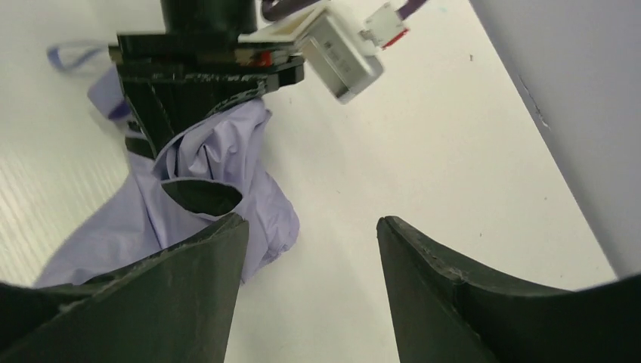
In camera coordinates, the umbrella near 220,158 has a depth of 19 cm.
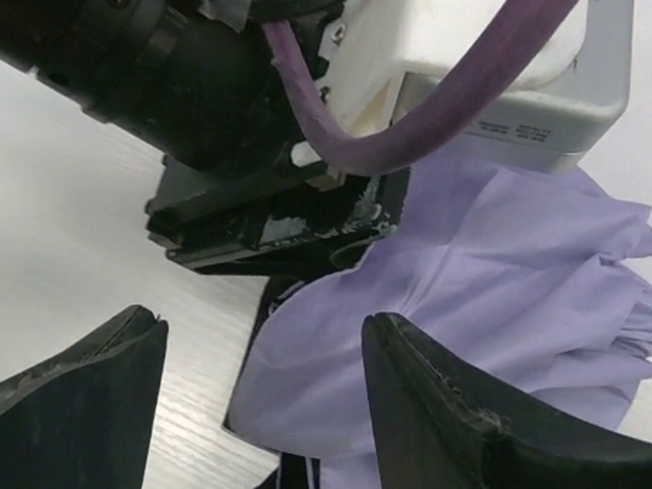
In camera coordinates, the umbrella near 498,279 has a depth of 19 cm.
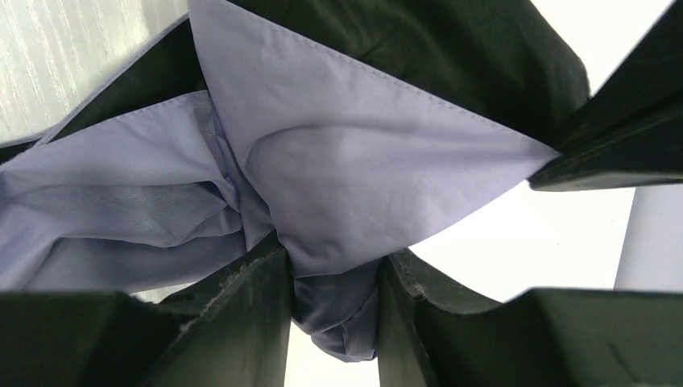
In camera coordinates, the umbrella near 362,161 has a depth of 10 cm.
